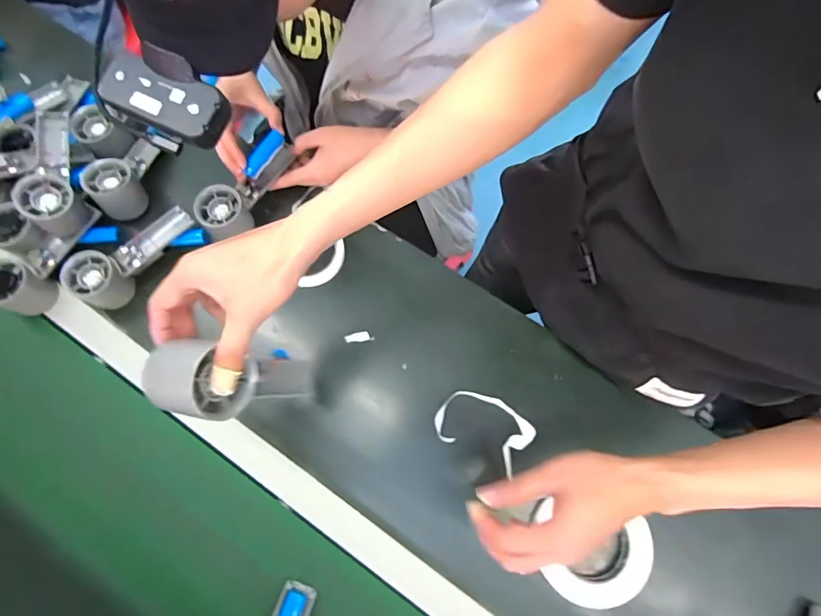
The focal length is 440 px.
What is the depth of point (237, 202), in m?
0.548
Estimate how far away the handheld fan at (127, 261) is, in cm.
55.6
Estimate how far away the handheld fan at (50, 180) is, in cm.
54.7
